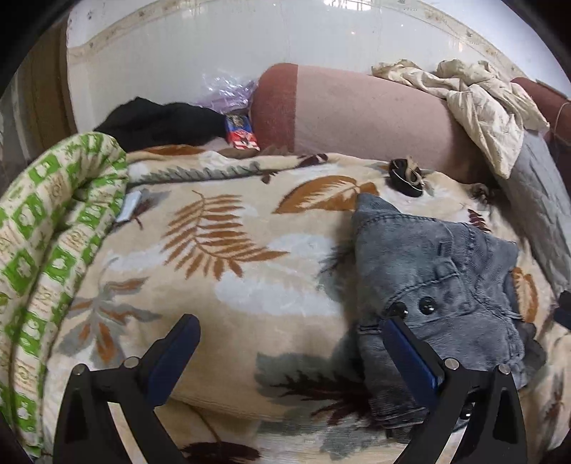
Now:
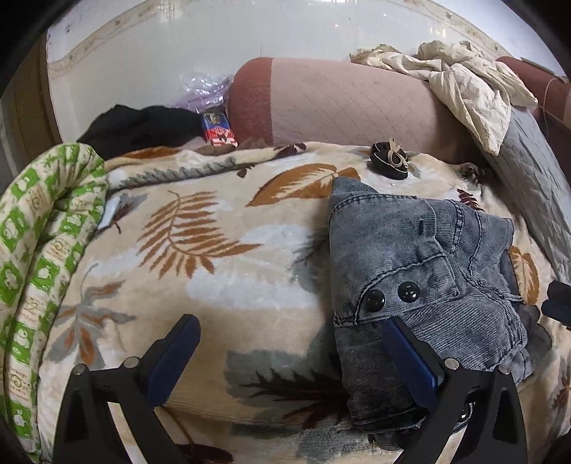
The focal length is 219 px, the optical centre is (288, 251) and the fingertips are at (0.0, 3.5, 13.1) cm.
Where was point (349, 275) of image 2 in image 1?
[376, 288]
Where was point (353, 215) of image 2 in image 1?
[380, 233]
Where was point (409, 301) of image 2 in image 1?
[427, 313]
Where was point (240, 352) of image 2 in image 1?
[270, 355]
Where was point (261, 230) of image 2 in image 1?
[288, 239]
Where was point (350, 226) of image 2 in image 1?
[378, 243]
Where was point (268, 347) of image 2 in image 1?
[295, 351]
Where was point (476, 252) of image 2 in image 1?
[483, 272]
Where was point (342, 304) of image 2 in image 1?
[367, 314]
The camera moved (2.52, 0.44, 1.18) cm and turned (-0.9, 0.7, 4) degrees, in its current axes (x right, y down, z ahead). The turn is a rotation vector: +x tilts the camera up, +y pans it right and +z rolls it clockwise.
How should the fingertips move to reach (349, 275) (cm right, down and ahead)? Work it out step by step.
Match in image 1: (376, 288)
Lens distortion: too large to triangulate
Estimated depth: about 14.7 cm
Right of the camera = (x - centre x) * depth / focal length = (349 - 288) * 14.7 / 219 = 4.1 cm
Down from the camera = (y - centre y) * depth / focal length = (275 - 251) * 14.7 / 219 = 1.6 cm
From the fingertips = (right, down, depth) - fingertips = (4.1, 1.6, 14.7) - (0.0, 3.5, 13.1) = (4.1, -1.9, 1.6) cm
If I closed now, would that point be between the fingertips? no
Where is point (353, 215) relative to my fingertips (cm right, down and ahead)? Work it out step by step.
Match in image 1: (380, 233)
Lens distortion: too large to triangulate
Estimated depth: about 17.4 cm
Right of the camera = (x - centre x) * depth / focal length = (353 - 288) * 17.4 / 219 = 5.2 cm
Down from the camera = (y - centre y) * depth / focal length = (215 - 251) * 17.4 / 219 = -2.9 cm
From the fingertips = (right, down, depth) - fingertips = (5.2, -2.9, 17.4) - (0.0, 3.5, 13.1) = (5.2, -6.4, 4.3) cm
If I closed now, would that point be between the fingertips? no
